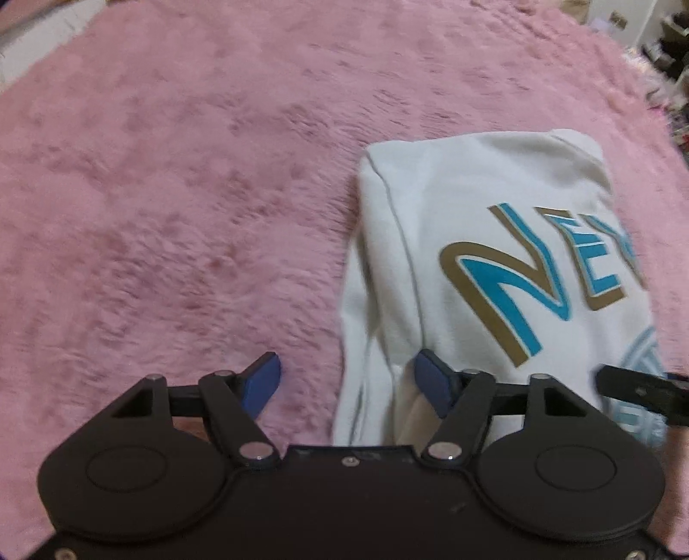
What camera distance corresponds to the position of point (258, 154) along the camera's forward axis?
0.598 ft

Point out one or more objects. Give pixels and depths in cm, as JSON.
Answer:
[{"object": "pink fluffy blanket", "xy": [172, 194], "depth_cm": 15.9}, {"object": "white T-shirt", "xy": [487, 241], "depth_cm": 16.0}]

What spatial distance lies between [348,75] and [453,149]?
0.131 metres

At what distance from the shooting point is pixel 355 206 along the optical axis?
0.174 meters

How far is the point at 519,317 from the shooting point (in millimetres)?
138

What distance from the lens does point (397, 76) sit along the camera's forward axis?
0.266 metres

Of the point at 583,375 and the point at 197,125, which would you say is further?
the point at 197,125

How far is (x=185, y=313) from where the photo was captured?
130 millimetres

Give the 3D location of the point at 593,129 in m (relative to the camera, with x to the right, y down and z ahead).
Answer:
(0.314, -0.196, 0.289)

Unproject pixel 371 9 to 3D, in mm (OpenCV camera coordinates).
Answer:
(35, -472, 406)

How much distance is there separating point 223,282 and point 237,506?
4.36 inches

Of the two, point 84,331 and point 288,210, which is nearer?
point 84,331

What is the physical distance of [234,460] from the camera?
0.057 metres

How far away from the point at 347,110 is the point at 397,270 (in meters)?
0.146

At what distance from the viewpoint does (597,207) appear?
8.18 inches

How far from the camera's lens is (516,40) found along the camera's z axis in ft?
1.488

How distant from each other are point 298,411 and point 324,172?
133mm

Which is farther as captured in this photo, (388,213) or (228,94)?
(228,94)
